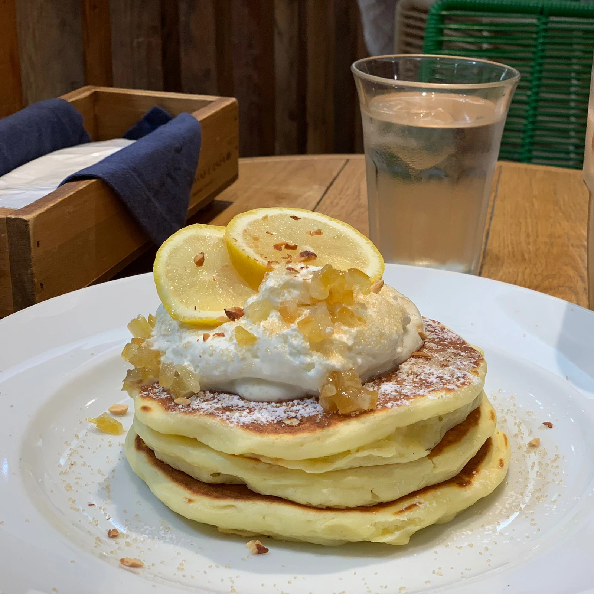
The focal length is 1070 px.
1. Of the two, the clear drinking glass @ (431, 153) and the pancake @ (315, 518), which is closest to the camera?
pancake
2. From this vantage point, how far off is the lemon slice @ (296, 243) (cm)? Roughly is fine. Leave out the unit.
42
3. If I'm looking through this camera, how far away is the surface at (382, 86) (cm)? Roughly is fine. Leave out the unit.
50
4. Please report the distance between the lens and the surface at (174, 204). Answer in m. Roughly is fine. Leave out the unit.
0.56
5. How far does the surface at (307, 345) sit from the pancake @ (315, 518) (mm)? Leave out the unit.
59
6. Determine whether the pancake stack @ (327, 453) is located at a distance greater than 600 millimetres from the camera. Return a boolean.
False
